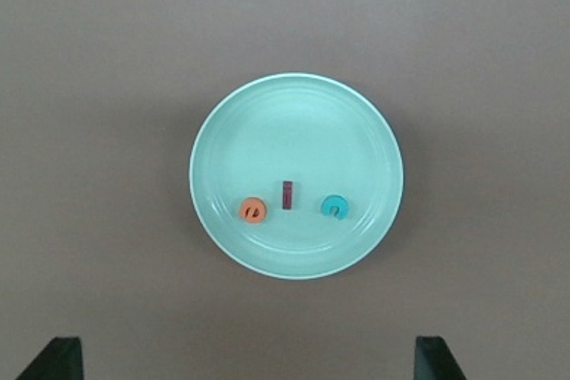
Width-wise, the green plate comes in at 196 mm.
In camera coordinates, the green plate has a depth of 532 mm.
